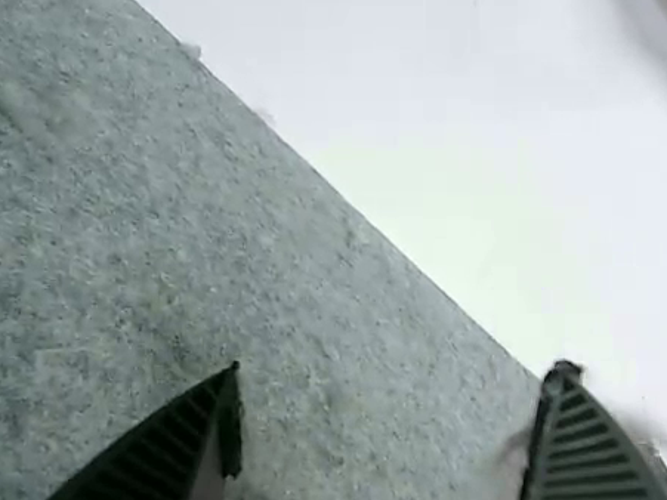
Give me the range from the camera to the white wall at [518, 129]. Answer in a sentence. The depth of the white wall at [518, 129] is 0.465 m.
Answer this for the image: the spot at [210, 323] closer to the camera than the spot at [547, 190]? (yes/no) Yes
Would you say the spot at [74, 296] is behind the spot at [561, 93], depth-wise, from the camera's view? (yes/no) No
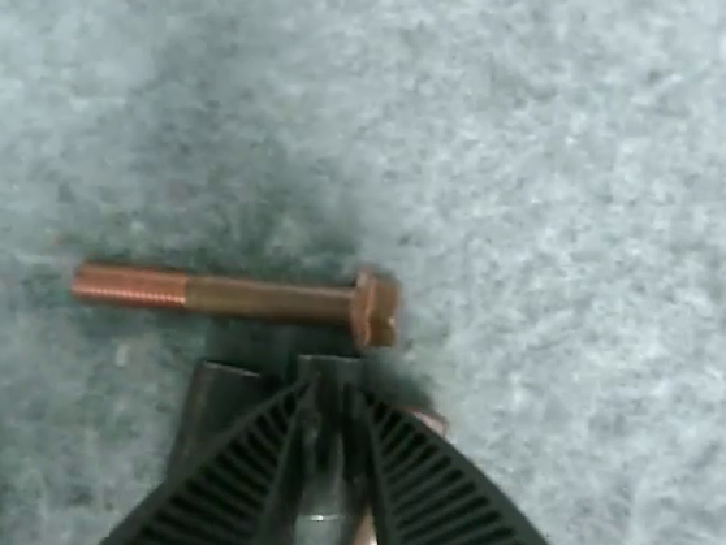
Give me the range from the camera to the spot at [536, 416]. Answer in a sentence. The depth of the spot at [536, 416] is 0.129 m.
